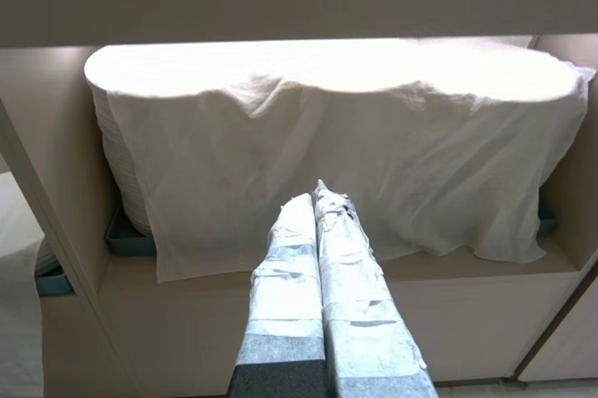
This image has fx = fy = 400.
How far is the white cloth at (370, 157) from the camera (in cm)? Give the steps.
Real size ~ 71.7 cm
Edges: (110, 164), (567, 152)
Apparent size = sqrt((567 - 110)**2 + (164 - 152)**2) = 457 px
Distance from the camera = focal length * real size / apparent size = 400 * 71.7 / 457 = 62.8 cm
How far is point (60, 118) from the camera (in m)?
0.543
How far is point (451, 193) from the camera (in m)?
0.642
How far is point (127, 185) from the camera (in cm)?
63.2
